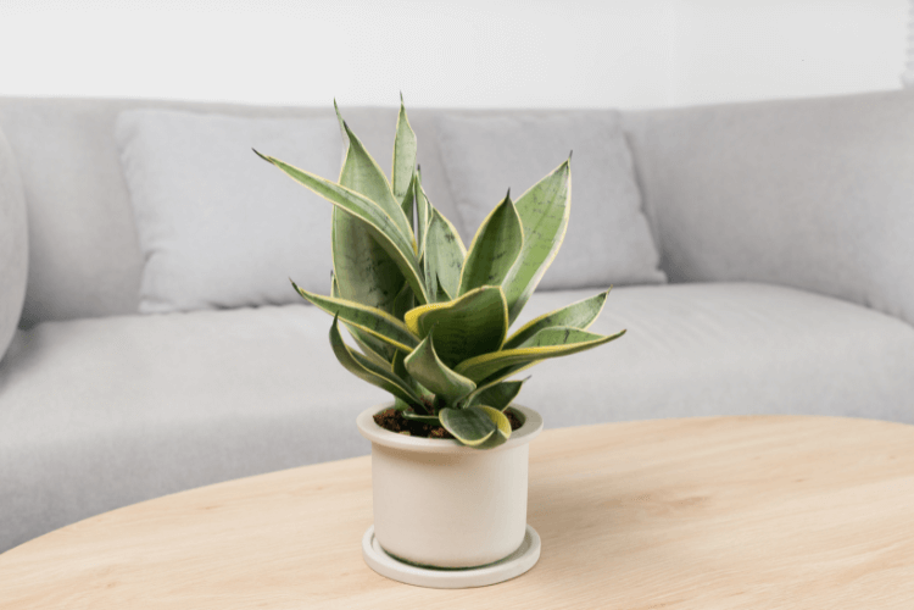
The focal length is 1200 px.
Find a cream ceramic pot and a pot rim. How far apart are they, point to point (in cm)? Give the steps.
Cream ceramic pot: at (447, 495), depth ~ 92.8 cm
Pot rim: at (444, 444), depth ~ 90.8 cm
Difference across the image ~ 4.2 cm
Depth difference = 92.8 - 90.8 = 2.0 cm
Distance = sqrt(difference across the image**2 + depth difference**2) = sqrt(4.2**2 + 2.0**2) = 4.7 cm
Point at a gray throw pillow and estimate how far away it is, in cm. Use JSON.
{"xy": [594, 187], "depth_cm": 267.0}
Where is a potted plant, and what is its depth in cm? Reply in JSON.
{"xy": [445, 349], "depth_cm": 90.5}
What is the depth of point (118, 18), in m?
2.876
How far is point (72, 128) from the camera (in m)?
2.350
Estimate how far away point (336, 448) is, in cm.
168.5
